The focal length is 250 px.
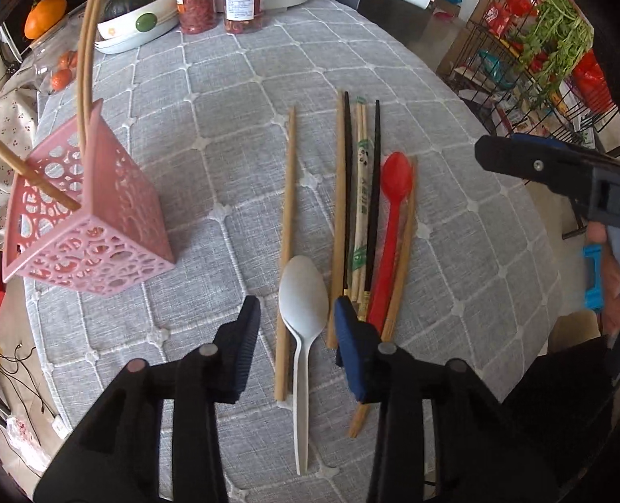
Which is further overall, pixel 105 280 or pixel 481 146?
pixel 105 280

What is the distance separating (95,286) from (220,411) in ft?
0.383

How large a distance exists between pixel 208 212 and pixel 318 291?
95 millimetres

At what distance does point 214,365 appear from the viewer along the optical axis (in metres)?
0.070

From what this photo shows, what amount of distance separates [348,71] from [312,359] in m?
0.294

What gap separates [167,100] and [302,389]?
283 millimetres

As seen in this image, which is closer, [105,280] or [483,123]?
[105,280]

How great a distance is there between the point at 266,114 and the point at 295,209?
99 mm

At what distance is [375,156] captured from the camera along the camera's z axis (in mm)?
193

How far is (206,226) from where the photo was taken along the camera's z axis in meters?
0.162

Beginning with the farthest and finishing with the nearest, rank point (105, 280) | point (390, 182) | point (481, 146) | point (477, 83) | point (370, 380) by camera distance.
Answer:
point (477, 83), point (390, 182), point (105, 280), point (481, 146), point (370, 380)

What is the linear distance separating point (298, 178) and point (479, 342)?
0.204 m

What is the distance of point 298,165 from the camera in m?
0.184

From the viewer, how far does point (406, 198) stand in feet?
0.615

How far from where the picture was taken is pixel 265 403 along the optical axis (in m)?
0.137

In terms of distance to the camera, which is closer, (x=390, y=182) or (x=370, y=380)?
(x=370, y=380)

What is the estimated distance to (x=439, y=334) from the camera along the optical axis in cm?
16.1

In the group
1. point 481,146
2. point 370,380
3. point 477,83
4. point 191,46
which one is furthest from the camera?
point 477,83

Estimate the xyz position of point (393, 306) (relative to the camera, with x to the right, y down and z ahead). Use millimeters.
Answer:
(58, 38, 160)

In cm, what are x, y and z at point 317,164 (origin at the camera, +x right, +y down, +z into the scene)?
(0.6, -6.9, 18.6)

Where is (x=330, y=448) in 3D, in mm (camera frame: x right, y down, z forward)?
(17, 140, 132)

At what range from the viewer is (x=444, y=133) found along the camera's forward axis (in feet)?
0.724

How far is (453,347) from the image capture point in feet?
0.521
